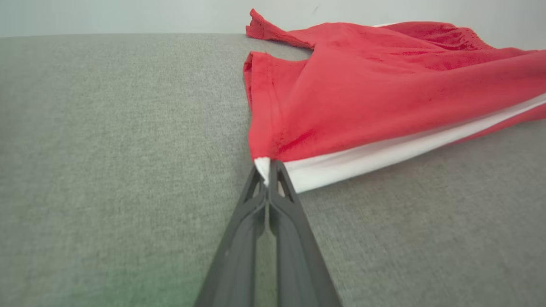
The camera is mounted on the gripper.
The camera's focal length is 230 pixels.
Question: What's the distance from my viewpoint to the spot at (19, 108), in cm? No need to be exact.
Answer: It's about 13 cm away.

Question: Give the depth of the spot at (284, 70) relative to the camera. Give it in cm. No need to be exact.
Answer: 20 cm or so.

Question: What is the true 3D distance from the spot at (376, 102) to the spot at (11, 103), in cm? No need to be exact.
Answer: Straight line: 25 cm.

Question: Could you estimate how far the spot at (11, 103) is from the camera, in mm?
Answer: That's 137 mm.

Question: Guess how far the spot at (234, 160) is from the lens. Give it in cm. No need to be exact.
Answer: Estimated at 13 cm.

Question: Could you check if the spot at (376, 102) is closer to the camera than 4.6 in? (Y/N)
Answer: N

